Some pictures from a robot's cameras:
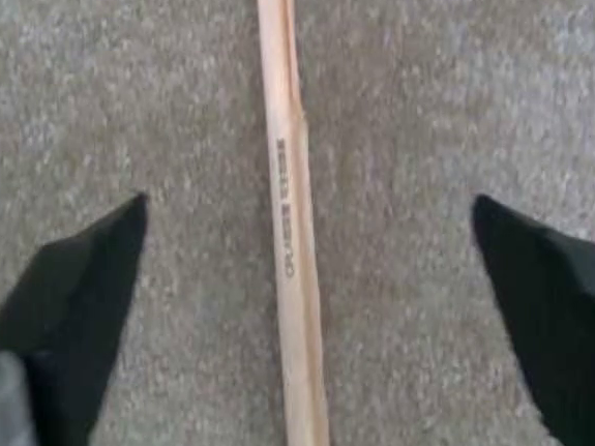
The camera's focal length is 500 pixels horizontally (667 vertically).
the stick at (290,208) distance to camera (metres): 0.174
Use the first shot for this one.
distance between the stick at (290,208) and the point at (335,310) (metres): 0.036
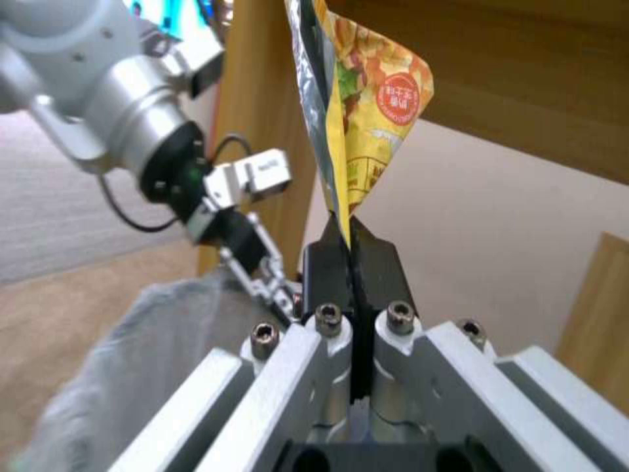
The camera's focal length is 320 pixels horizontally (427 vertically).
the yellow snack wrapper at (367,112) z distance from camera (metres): 0.130
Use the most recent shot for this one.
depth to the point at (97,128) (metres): 0.250
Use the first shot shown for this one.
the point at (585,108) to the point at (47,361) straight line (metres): 0.200
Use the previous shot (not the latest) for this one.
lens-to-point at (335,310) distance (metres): 0.190
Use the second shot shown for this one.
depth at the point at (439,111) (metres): 0.633
